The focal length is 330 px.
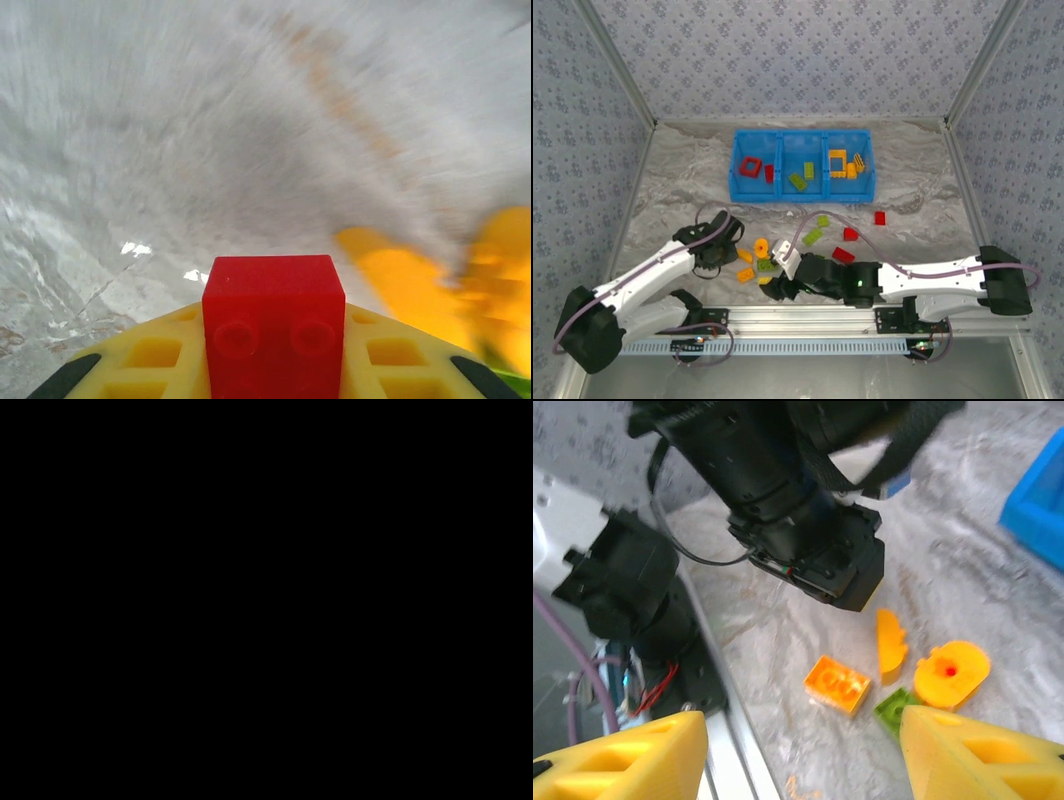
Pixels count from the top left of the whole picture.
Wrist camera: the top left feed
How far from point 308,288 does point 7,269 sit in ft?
0.434

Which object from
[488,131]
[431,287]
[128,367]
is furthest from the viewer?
[488,131]

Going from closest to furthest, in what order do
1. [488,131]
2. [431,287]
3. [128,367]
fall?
[128,367], [431,287], [488,131]

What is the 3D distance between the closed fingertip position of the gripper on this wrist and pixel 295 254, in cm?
4.9

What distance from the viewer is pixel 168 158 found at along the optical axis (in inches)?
5.09

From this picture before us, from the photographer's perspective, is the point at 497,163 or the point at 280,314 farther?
the point at 497,163

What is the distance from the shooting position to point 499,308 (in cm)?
12.1

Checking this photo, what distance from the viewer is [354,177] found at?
0.135 metres

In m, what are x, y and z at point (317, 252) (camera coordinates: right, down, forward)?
(0.020, 0.022, 0.140)

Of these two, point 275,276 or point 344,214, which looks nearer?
point 275,276

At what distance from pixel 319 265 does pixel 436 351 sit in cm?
3.0

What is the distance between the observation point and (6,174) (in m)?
0.126

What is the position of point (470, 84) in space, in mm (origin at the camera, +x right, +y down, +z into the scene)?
(82, -47, 132)

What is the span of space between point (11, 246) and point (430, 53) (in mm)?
186

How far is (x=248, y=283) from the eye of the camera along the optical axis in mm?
73

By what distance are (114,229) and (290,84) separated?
0.300 feet

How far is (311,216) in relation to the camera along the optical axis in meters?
0.137

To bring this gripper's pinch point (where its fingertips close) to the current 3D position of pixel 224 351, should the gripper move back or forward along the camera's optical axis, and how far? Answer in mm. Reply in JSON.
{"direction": "back", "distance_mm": 25}

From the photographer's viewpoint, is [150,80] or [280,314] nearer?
[280,314]

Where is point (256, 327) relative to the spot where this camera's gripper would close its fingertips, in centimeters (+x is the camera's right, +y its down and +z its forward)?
(-0.4, -0.8, -2.4)

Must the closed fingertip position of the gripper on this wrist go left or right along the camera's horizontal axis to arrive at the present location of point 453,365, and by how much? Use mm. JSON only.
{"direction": "right", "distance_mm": 32}

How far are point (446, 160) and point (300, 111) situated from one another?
65 mm

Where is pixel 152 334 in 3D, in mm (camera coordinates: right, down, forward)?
(-26, 30, 71)

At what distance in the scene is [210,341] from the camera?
0.069 m

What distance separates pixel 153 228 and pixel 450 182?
126 mm

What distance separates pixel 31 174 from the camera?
0.417 ft

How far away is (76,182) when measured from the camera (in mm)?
129
